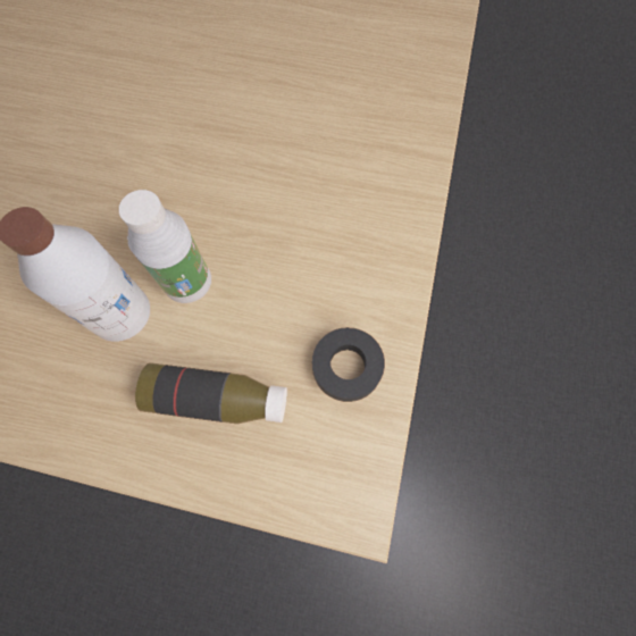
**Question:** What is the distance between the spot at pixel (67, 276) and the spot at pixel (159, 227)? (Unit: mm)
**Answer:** 74

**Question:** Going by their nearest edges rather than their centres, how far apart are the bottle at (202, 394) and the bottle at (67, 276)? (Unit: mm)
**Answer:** 44

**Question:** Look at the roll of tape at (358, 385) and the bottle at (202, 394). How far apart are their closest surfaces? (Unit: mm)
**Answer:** 27

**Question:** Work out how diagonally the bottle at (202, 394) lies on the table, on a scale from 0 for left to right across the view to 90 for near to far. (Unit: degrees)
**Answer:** 7

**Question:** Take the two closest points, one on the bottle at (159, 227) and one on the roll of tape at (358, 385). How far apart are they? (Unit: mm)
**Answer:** 125

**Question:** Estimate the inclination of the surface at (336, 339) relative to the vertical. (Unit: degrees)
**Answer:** 90

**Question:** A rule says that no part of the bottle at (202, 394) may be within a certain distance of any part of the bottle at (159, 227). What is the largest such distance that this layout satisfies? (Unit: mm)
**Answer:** 68

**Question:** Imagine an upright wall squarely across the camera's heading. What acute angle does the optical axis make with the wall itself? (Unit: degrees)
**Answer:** 20

